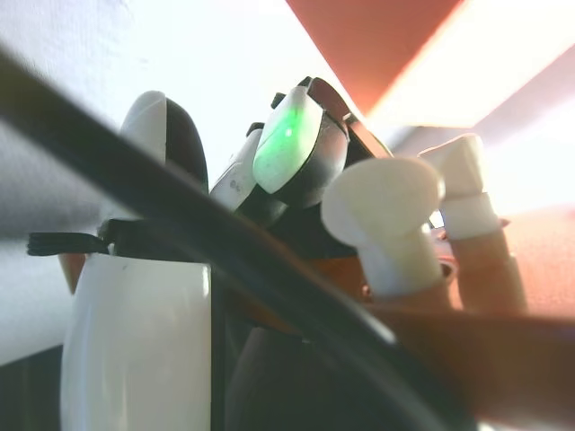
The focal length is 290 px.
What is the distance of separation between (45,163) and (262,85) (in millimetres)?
156

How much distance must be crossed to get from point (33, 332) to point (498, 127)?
26.68 inches

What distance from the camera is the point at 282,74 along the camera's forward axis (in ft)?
0.731

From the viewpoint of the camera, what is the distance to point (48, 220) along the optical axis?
230 millimetres

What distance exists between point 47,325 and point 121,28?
18.05 inches

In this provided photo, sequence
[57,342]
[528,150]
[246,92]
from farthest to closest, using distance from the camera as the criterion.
[57,342], [528,150], [246,92]

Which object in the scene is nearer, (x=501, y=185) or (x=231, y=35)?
(x=231, y=35)

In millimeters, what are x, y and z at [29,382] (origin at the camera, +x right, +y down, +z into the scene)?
(-575, 331, 588)

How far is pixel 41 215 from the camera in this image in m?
0.221

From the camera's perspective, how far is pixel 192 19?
0.509 ft

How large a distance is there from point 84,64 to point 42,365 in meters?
0.749

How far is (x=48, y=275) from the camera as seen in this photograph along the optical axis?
30.0 centimetres

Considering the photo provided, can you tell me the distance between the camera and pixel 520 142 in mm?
338

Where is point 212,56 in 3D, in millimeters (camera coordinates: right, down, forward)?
(-57, -104, 181)

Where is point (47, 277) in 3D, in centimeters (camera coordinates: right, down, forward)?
(-26.9, 5.6, 30.0)

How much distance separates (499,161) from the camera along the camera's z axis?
0.358 metres

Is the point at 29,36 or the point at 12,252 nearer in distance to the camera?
the point at 29,36

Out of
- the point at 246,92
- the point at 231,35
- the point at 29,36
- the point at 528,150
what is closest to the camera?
the point at 29,36

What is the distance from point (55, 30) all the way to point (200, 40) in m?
0.069

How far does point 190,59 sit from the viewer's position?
0.573 feet

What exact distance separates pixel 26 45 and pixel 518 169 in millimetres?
445

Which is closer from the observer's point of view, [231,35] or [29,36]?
[29,36]

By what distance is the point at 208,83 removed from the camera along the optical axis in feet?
0.647
